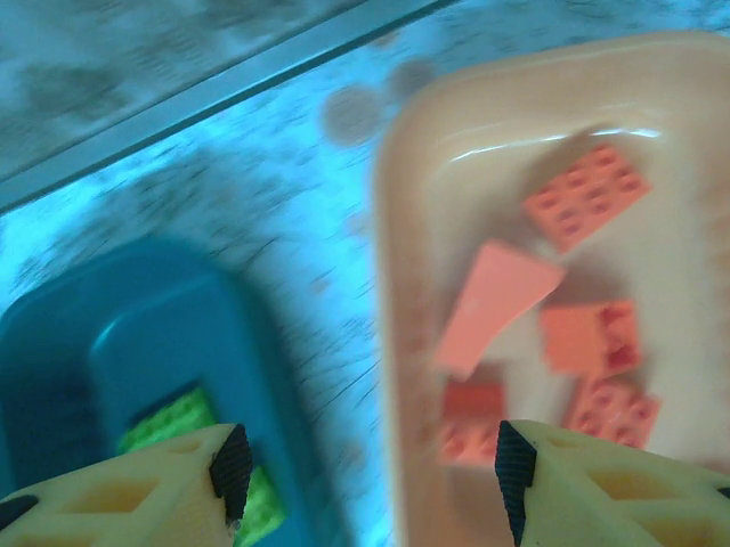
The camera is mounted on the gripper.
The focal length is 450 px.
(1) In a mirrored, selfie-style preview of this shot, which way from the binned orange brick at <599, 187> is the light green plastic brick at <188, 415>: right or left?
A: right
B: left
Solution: A
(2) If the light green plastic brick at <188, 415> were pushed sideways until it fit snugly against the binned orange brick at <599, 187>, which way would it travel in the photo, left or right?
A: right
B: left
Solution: A
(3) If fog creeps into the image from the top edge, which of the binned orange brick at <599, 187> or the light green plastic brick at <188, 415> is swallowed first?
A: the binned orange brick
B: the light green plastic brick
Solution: A
